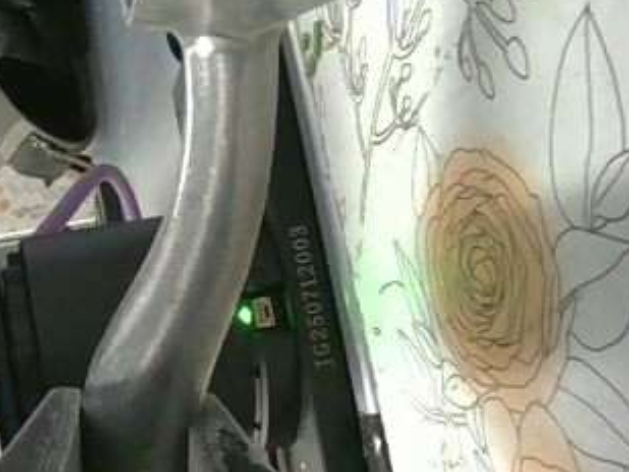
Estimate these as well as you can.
From the viewpoint of this shot, is the point at (583,424) under 200 millimeters away?
Answer:
Yes
Need depth of the point at (298,212) from the camera. A rough figure will do.
Answer:
About 204 millimeters
From this vantage point, how far off is the point at (347,326)? A rough figure will do.
Answer:
About 199 millimeters
